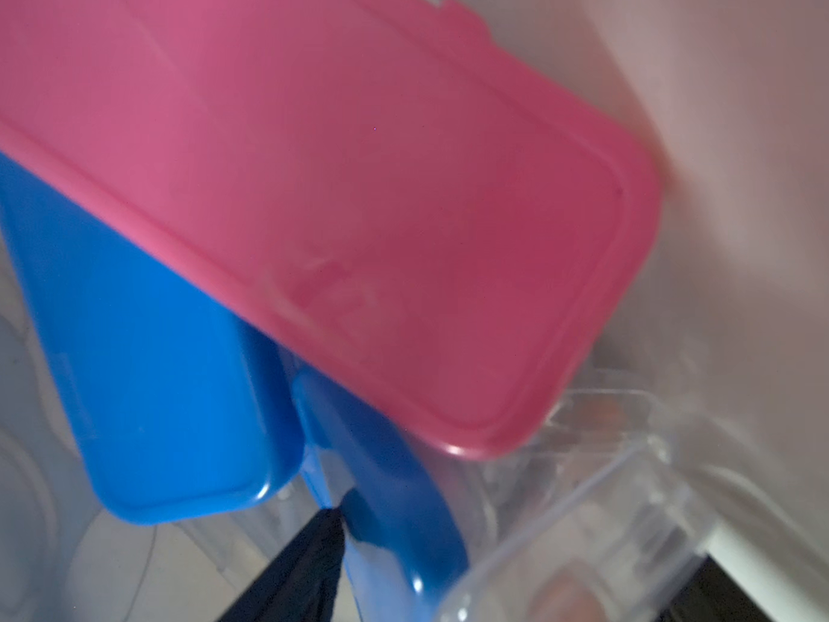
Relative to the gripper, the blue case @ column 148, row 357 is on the left.
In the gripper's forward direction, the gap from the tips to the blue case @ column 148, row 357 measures 0.9 cm.
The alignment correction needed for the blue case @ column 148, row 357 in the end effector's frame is 7.0 cm left and 4.1 cm up.
